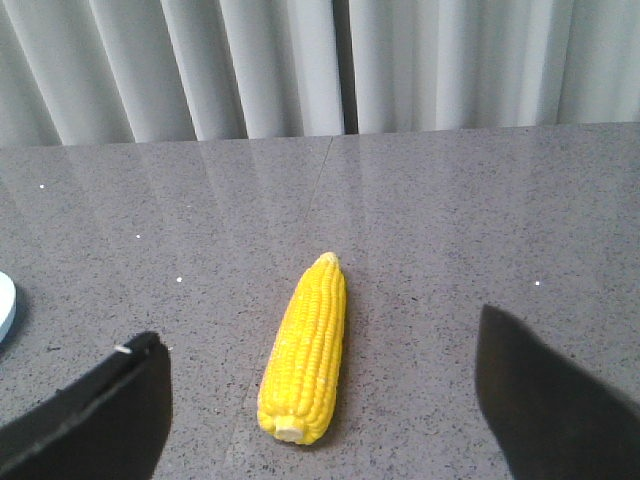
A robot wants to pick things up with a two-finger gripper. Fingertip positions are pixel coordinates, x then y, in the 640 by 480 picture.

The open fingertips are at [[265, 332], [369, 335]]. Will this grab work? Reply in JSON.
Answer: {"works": true}

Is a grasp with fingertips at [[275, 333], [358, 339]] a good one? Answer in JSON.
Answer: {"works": true}

